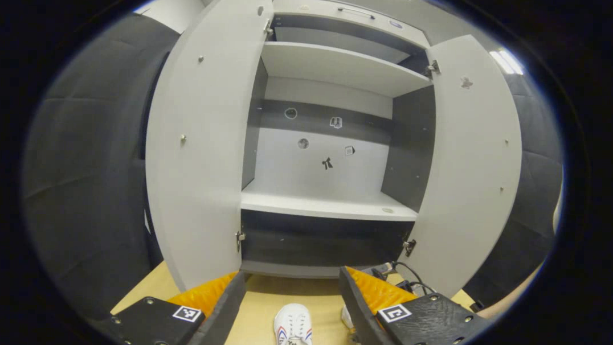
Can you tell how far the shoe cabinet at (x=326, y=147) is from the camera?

605 mm

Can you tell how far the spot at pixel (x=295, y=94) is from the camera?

564 mm

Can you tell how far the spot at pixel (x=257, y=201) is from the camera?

383 mm

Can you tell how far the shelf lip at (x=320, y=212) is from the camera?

369 mm

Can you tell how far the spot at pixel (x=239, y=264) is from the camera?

373 mm

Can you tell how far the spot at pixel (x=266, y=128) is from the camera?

564 mm

